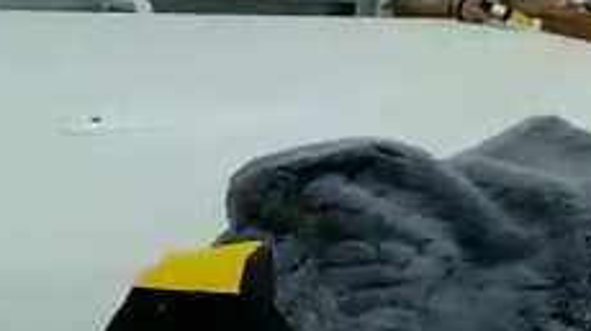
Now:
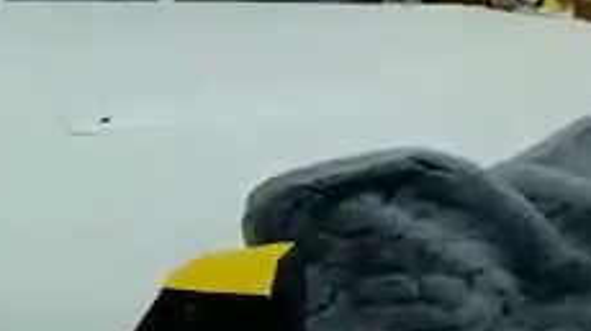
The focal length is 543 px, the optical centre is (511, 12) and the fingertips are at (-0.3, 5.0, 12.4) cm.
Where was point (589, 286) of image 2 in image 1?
[522, 253]
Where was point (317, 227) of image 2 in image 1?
[290, 202]
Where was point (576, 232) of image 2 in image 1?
[515, 210]
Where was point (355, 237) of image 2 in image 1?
[322, 211]
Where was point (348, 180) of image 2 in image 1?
[316, 163]
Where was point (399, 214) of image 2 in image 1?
[360, 192]
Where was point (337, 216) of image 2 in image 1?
[307, 193]
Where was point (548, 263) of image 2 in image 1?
[487, 234]
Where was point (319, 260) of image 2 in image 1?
[292, 231]
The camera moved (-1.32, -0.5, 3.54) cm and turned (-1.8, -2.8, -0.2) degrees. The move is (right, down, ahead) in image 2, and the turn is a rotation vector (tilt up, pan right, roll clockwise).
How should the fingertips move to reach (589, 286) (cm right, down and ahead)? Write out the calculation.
Match in image 1: (522, 253)
Lens distortion: too large to triangulate
Depth by eye ~ 17.3 cm
Right of the camera ~ 2.8 cm
Down from the camera ~ 9.7 cm
Offset = (right, down, depth) - fingertips = (2.8, 9.7, 17.3) - (-0.3, 5.0, 12.4) = (3.1, 4.7, 4.9) cm
Between the fingers? no
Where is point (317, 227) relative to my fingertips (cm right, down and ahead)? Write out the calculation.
Match in image 1: (290, 202)
Lens distortion: large, but it has little effect on this depth
Corrected for the turn = (290, 202) rotated by (1.8, 2.8, 0.2) degrees = (322, 179)
Disparity in y = 179 - 227 = -48 px
Pixels from centre = 179 - 12 = 167 px
Depth = (focal length * move down - pixels from centre * move ahead) / disparity = (543 * (-0.5) - 167 * 3.54) / (-48) = (-271.5 - 591.18) / (-48) = -862.68 / (-48) = 18.0 cm
Right of the camera ~ -7.2 cm
Down from the camera ~ 7.9 cm
Offset = (right, down, depth) - fingertips = (-7.2, 7.9, 18.0) - (-0.3, 5.0, 12.4) = (-6.9, 2.9, 5.6) cm
Between the fingers? no
